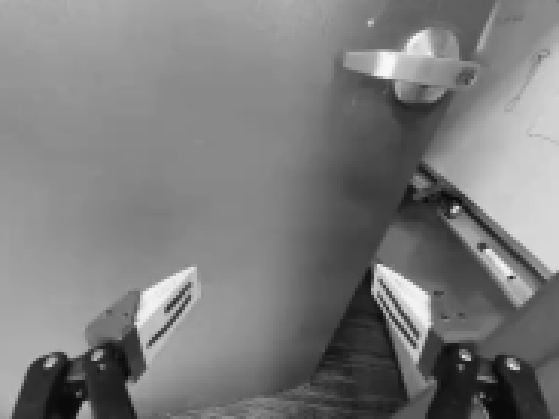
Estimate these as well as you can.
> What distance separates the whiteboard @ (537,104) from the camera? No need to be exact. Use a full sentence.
Along the camera's viewing axis, the whiteboard @ (537,104) is 0.54 m out.
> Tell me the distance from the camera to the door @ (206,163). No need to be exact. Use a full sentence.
The door @ (206,163) has a depth from the camera of 0.30 m.
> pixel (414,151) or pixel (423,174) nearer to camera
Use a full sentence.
Between pixel (414,151) and pixel (423,174), the one closer to the camera is pixel (414,151).
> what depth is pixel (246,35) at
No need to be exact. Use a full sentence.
Relative to the camera, pixel (246,35) sits at a depth of 0.24 m.
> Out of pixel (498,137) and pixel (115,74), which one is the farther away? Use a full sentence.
Of pixel (498,137) and pixel (115,74), the more remote from the camera is pixel (498,137).
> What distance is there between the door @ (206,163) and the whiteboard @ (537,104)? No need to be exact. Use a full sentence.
A string stretched from the door @ (206,163) to the whiteboard @ (537,104) would measure 0.78 m.
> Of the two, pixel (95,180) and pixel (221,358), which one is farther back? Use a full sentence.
Between pixel (95,180) and pixel (221,358), the object deeper in the scene is pixel (221,358).
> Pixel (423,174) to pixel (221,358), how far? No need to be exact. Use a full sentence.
The segment joining pixel (423,174) and pixel (221,358) has a length of 0.96 m.
